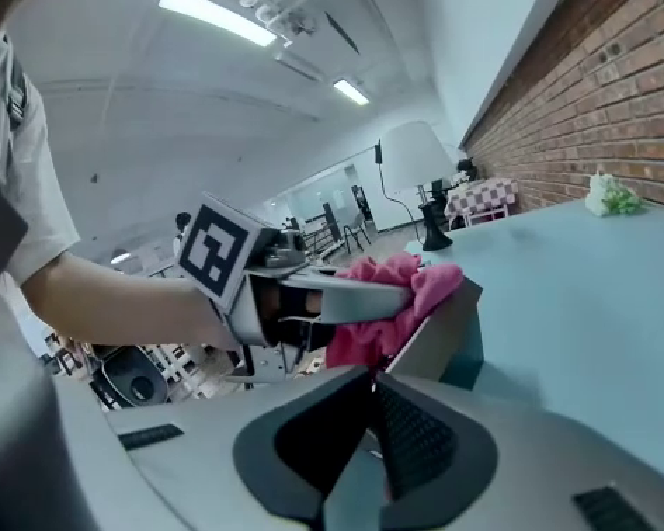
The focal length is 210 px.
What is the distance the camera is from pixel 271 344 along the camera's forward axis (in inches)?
6.13

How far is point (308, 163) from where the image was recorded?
4.86 m

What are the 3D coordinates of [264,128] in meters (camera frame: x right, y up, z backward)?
(-1.539, 2.883, -4.100)

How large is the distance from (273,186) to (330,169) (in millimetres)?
1621

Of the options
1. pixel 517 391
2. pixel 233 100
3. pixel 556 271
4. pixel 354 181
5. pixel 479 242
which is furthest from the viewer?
pixel 354 181

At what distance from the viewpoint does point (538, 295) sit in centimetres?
21.6

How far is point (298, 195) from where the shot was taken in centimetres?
547.1

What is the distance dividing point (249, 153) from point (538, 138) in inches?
224.56

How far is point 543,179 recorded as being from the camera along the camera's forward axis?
77.7 cm

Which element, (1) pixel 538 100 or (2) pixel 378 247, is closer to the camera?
(1) pixel 538 100

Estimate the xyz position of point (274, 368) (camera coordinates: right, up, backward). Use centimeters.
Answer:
(-5.1, -8.6, -17.1)

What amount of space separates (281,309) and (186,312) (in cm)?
9.9

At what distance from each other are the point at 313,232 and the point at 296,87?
2.63 m

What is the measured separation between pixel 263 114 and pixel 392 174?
4261 millimetres

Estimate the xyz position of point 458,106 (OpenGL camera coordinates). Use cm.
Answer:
(140.6, 192.2, -184.9)

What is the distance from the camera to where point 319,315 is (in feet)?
0.52

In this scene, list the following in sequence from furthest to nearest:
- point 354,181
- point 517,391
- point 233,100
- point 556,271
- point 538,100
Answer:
1. point 354,181
2. point 233,100
3. point 538,100
4. point 556,271
5. point 517,391

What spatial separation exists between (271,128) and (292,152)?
0.81m

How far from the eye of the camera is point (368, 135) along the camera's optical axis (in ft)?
13.26

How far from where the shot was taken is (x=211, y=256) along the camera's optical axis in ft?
0.49

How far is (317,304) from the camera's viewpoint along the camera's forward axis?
0.16m

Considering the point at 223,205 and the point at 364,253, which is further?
the point at 364,253
